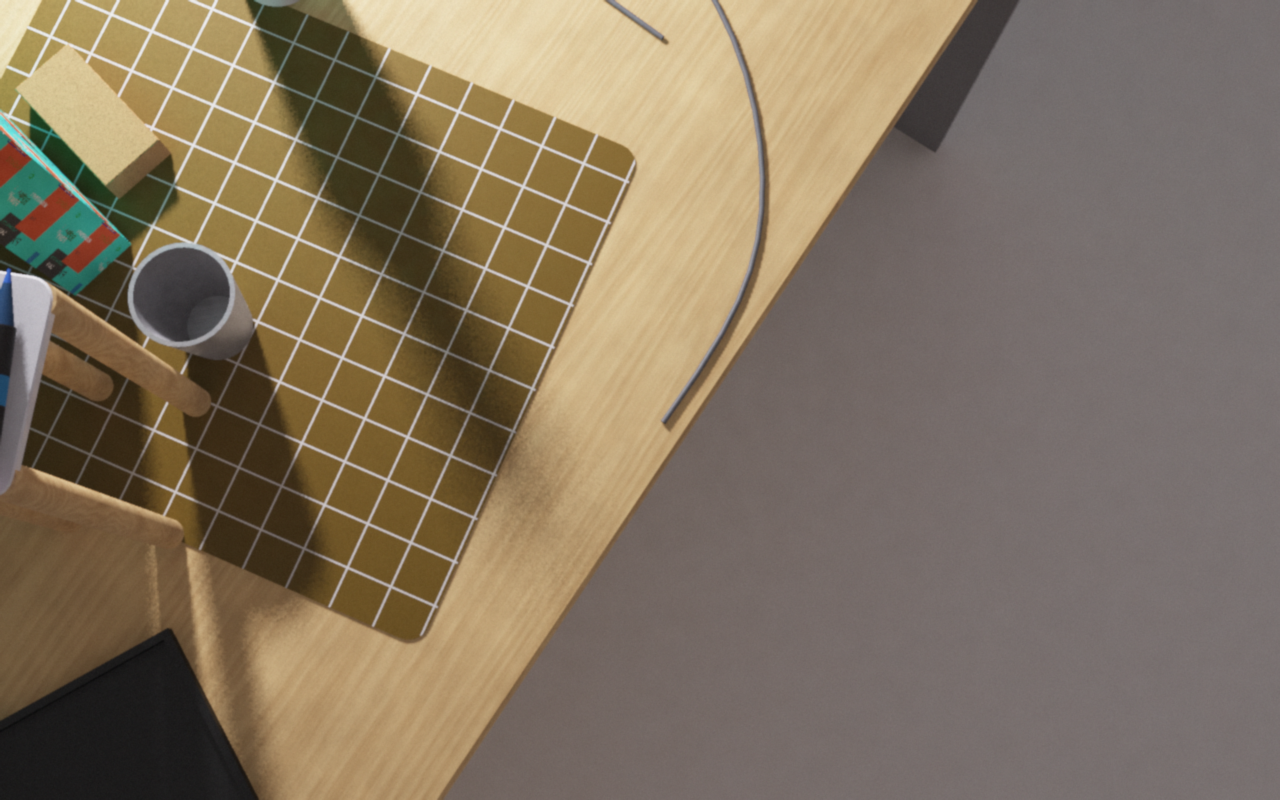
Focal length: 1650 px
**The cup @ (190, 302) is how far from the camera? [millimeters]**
1113 mm

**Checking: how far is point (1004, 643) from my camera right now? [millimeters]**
1927 mm

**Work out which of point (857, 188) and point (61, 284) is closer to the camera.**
Point (61, 284)

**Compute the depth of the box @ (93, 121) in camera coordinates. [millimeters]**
1117 mm

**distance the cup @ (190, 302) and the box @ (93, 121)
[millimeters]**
139 mm

